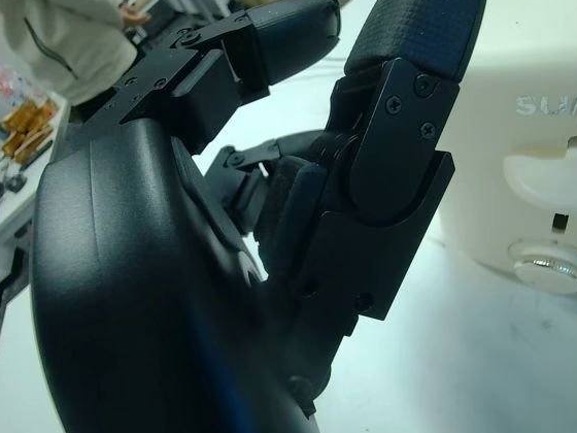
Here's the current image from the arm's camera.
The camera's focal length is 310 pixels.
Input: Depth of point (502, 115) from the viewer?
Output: Roughly 4.3 inches.
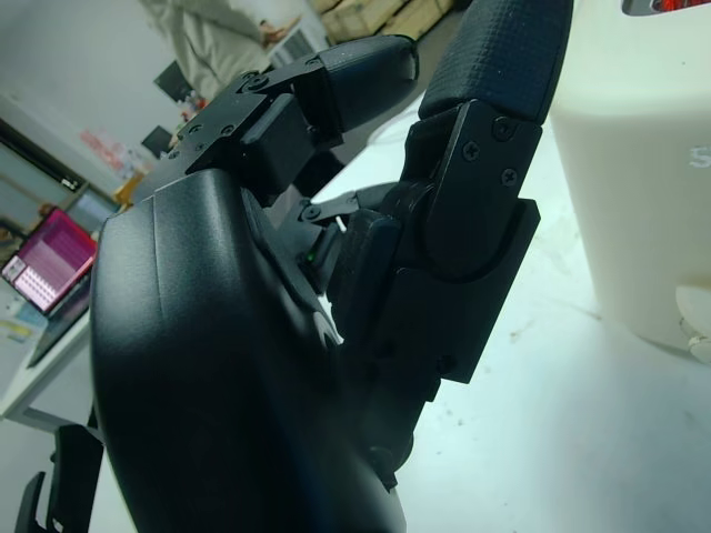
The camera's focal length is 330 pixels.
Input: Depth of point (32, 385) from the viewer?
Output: Roughly 43.3 inches.
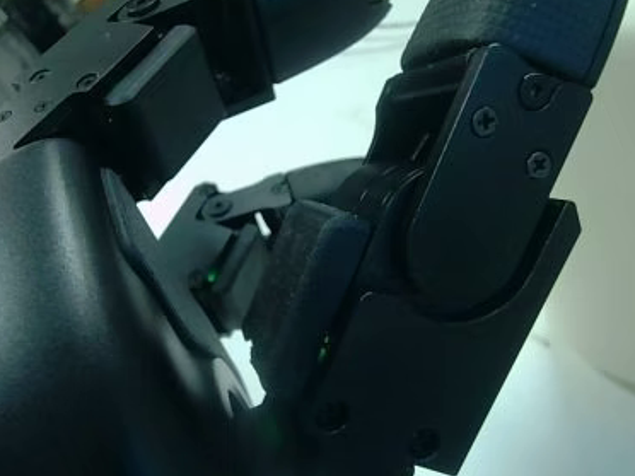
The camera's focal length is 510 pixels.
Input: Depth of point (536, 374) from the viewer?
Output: Roughly 9.0 inches.
